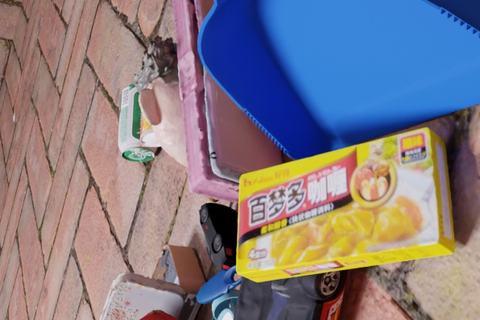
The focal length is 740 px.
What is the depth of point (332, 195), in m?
0.478
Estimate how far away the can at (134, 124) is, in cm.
98.1
